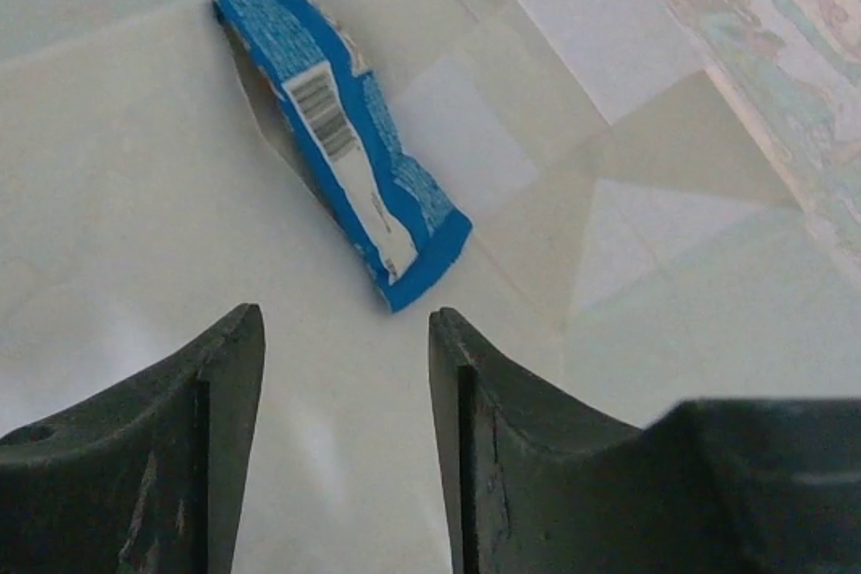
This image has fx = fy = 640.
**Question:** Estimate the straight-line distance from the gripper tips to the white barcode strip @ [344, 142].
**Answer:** Close to 9.3 centimeters.

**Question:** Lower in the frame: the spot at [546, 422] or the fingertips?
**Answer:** The spot at [546, 422] is lower in the frame.

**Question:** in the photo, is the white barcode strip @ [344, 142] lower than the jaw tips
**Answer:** No.

